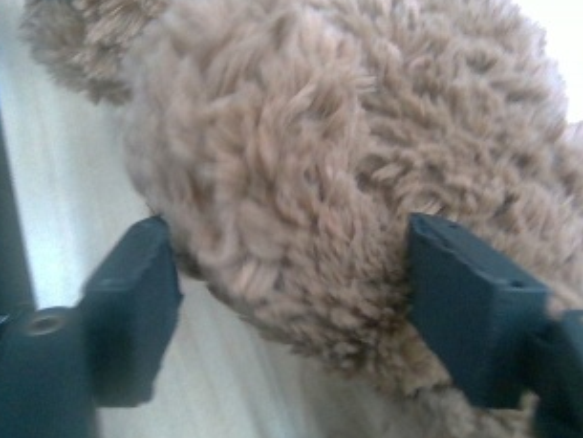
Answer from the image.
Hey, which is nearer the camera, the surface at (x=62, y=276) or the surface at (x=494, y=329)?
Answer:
surface at (x=494, y=329)
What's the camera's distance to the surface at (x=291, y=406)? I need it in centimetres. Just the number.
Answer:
17.3
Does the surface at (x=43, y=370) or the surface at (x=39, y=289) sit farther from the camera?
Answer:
surface at (x=39, y=289)
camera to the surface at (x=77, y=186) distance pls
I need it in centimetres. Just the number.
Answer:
20.7
